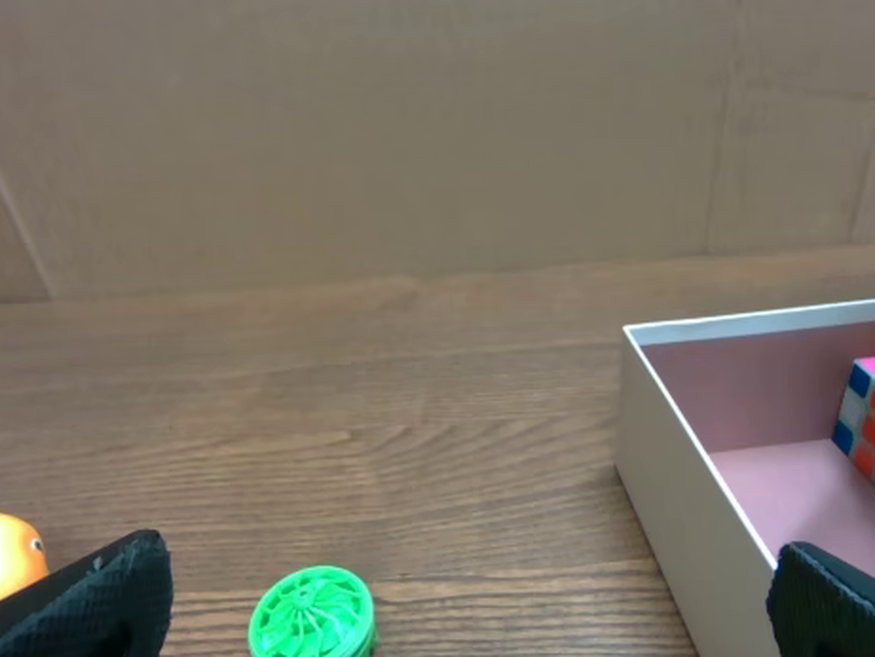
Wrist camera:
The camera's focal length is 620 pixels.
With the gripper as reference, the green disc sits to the left.
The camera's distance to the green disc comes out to twenty-five centimetres.
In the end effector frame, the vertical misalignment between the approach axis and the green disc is fourteen centimetres down.
